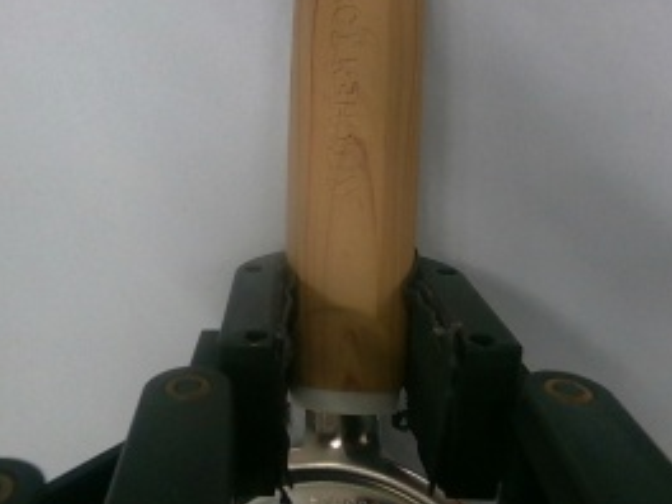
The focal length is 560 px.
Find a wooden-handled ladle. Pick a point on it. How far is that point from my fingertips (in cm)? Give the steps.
Where the fingertips would meet: at (333, 309), depth ≈ 11.2 cm
Wooden-handled ladle: at (352, 164), depth ≈ 8.7 cm
Forward = object depth - fingertip depth = 8.7 - 11.2 = -2.5 cm
Right of the fingertips ≈ 0.1 cm
Down from the fingertips ≈ -2.4 cm
Distance = √(forward² + right² + down²) = √((-2.5)² + 0.1² + (-2.4)²) = 3.5 cm
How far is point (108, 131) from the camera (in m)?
0.117
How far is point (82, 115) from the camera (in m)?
0.117
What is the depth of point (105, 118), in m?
0.117
